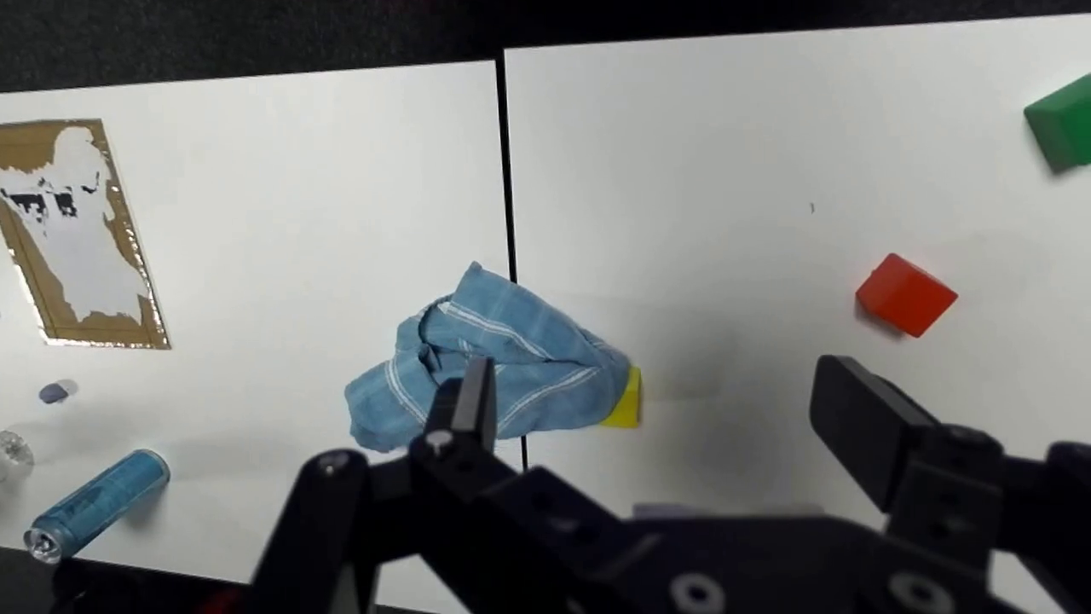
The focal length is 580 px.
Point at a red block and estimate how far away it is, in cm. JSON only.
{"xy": [907, 295], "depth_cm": 51.0}
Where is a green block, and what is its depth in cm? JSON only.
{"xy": [1065, 124], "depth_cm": 45.2}
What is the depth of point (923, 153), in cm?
51.0
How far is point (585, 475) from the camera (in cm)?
70.8
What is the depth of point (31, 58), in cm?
153.9
